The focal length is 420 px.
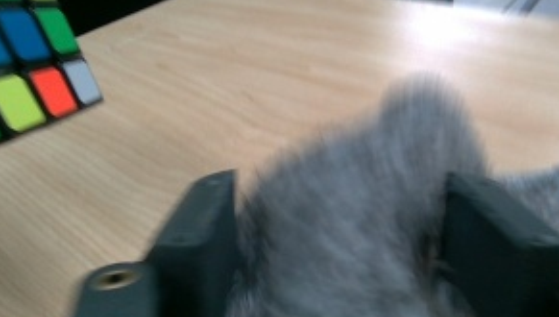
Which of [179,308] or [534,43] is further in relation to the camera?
[534,43]

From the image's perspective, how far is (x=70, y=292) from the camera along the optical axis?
21.1cm

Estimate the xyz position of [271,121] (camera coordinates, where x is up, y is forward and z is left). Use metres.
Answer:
(0.026, 0.308, 0.005)

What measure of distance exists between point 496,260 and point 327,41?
35.8cm

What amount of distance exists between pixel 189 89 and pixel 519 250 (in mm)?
332

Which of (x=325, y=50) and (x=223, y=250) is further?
(x=325, y=50)

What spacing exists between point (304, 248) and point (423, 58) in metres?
0.284

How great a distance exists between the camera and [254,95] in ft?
1.123

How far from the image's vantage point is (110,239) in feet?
0.778

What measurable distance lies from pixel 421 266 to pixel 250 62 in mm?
311

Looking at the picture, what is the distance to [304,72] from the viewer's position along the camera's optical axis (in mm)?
362

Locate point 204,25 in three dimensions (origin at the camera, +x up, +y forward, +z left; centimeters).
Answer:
(15.0, 48.7, 8.4)

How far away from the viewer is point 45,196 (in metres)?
0.277

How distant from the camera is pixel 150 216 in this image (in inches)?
9.72

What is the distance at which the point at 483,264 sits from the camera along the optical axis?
3.06 inches

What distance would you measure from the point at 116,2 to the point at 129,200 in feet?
3.335

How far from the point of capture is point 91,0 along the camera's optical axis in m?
1.068

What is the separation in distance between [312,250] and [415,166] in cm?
3.6

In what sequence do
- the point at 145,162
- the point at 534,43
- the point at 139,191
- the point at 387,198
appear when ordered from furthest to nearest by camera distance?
1. the point at 534,43
2. the point at 145,162
3. the point at 139,191
4. the point at 387,198

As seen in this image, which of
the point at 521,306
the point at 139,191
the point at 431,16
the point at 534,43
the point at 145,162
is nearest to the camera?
the point at 521,306

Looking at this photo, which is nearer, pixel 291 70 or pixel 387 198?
pixel 387 198

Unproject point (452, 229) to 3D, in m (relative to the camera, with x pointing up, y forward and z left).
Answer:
(-0.016, 0.092, -0.039)

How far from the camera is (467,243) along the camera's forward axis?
0.277 feet
